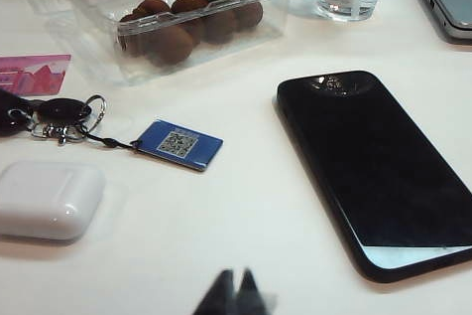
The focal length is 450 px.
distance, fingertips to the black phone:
7.5in
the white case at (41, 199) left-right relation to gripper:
left
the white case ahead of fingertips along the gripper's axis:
4.3in
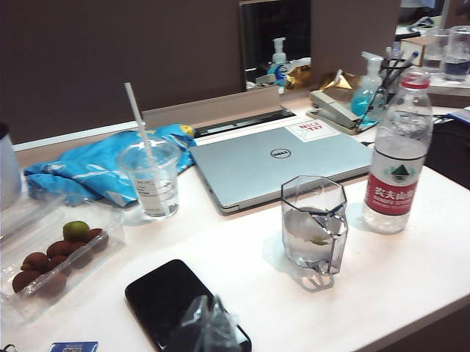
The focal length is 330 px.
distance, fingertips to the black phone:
13.0in
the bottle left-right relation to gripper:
right
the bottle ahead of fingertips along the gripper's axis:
12.4in
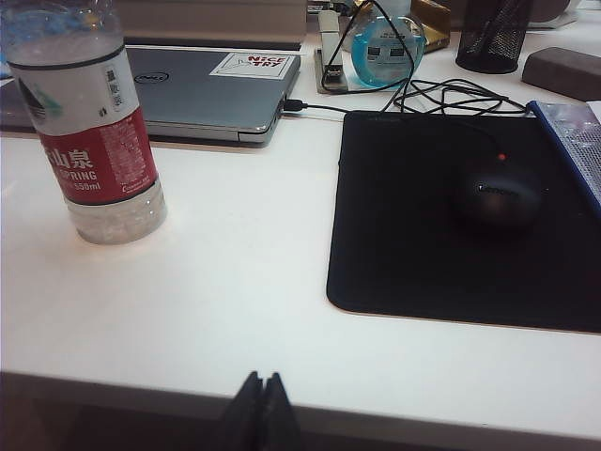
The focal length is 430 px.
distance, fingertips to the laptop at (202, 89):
17.3in
